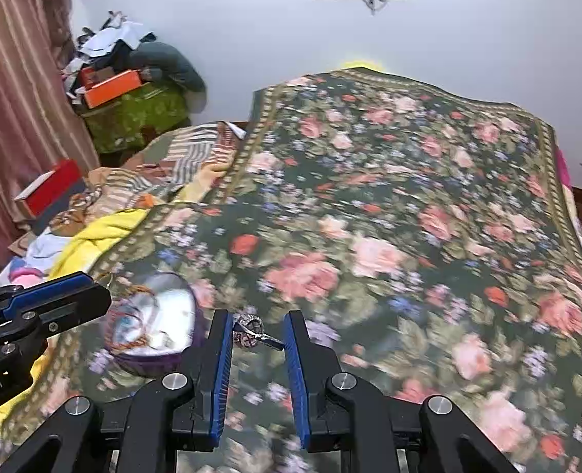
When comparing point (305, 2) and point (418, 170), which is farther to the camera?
point (305, 2)

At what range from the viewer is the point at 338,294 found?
0.269 m

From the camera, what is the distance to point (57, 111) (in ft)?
4.309

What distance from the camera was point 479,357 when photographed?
8.19 inches

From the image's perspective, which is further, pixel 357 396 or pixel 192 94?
pixel 192 94

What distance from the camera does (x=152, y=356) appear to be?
0.222 m

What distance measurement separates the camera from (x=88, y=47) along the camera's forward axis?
1169 millimetres

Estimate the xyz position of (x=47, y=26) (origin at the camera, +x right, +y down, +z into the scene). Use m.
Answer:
(-1.426, -1.320, 1.179)

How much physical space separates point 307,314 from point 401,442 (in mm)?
193

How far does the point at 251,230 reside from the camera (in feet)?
1.130

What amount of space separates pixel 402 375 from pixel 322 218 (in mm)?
183

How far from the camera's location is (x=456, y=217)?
1.323 ft

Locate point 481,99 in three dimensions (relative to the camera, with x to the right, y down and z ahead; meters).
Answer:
(0.891, -0.619, 1.167)

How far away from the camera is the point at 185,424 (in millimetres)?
63

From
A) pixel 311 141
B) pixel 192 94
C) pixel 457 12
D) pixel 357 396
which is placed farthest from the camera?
pixel 192 94

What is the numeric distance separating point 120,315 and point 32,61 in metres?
1.832

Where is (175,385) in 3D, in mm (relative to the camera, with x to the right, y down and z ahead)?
(-29, 39, 72)

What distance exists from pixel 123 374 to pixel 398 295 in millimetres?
256

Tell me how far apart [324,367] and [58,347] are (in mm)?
384

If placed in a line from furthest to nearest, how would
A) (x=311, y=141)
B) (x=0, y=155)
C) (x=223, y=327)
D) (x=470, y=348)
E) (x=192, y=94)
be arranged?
1. (x=192, y=94)
2. (x=0, y=155)
3. (x=311, y=141)
4. (x=470, y=348)
5. (x=223, y=327)

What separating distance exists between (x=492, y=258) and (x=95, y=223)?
2.017ft

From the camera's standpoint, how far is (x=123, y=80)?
1225 mm
